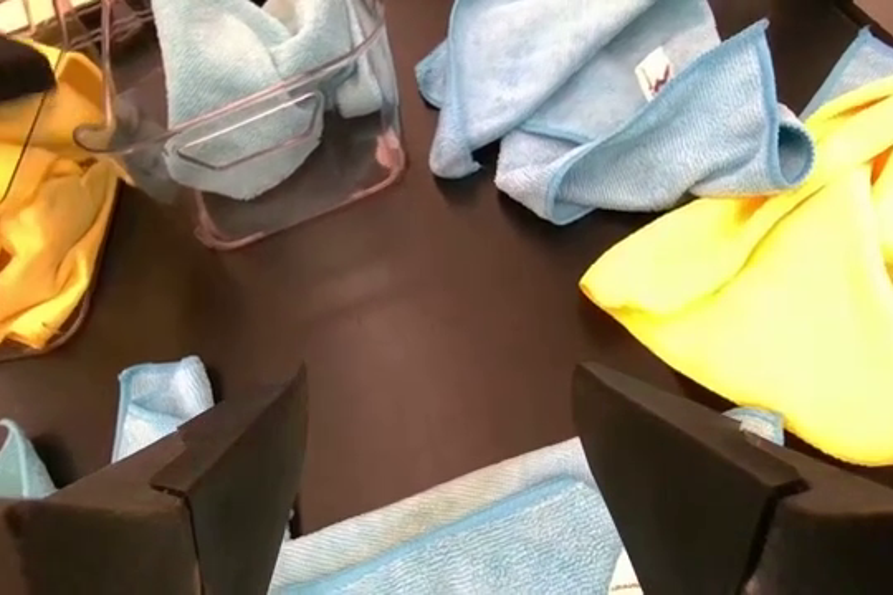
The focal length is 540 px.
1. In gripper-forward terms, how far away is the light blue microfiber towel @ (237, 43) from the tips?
About 22.9 cm, forward only.
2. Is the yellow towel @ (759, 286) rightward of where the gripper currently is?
yep
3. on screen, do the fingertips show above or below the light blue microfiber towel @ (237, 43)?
The fingertips appear below the light blue microfiber towel @ (237, 43) in the picture.
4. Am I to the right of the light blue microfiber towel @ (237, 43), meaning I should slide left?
yep
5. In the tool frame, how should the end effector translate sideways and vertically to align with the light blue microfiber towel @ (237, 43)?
Move 9.8 cm to the left and 9.0 cm up.
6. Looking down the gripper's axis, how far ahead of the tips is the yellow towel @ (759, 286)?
It's 12.7 cm.
